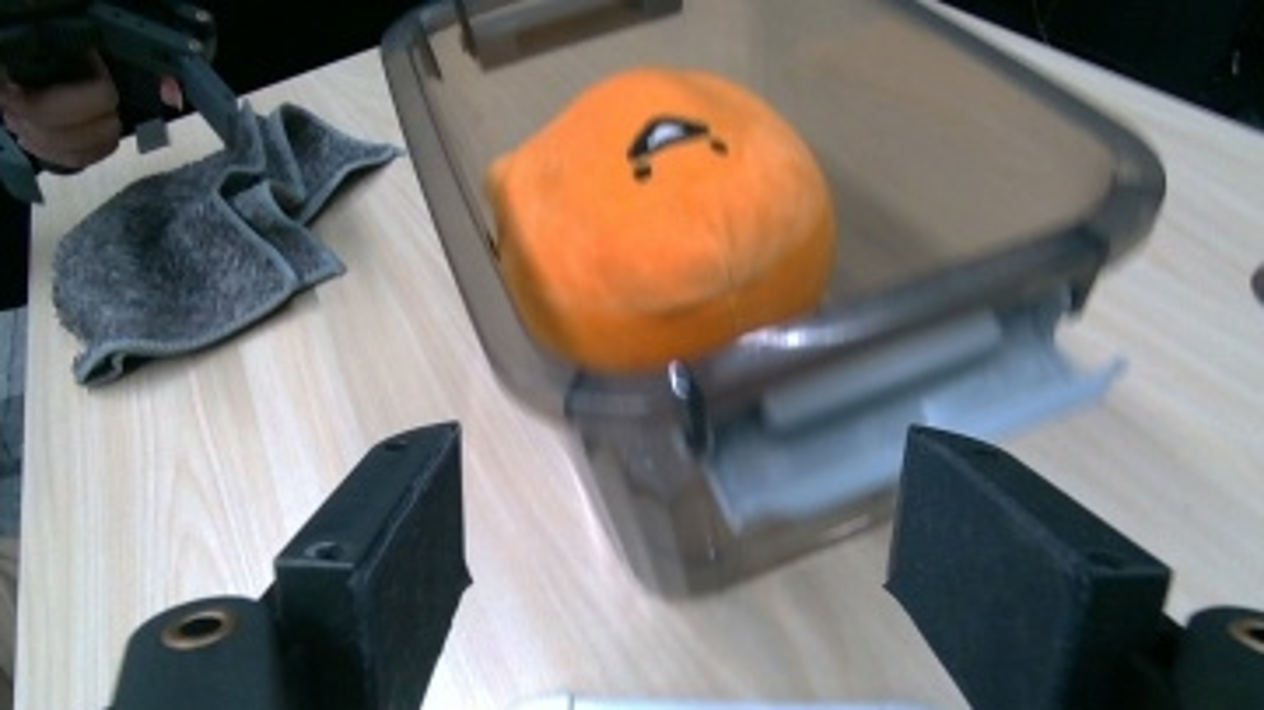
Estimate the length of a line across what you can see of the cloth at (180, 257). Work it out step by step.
True size ≈ 20.4 cm
Edges: (69, 325), (372, 143)
Size in pixels = √((372 - 69)² + (325 - 143)²) = 353 px
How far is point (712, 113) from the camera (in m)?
0.253
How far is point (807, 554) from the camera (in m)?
0.265
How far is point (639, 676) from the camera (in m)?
0.246
